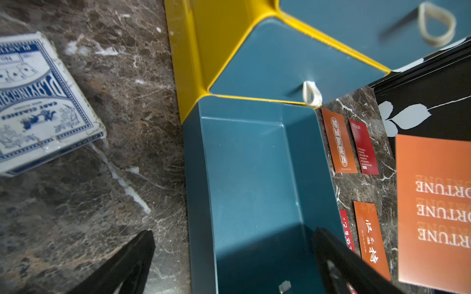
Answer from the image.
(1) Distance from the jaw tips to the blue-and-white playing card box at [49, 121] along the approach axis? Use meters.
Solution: 0.057 meters
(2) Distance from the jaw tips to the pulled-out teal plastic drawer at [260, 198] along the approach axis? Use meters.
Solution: 0.104 meters
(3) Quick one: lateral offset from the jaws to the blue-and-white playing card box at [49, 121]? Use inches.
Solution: left by 5.5 inches
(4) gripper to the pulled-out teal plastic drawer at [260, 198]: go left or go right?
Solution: right
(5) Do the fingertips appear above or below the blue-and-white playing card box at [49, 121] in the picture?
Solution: below
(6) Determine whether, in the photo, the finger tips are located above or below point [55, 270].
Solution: above
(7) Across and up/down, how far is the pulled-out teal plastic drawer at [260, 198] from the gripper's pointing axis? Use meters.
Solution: right by 0.040 meters, then down by 0.075 meters
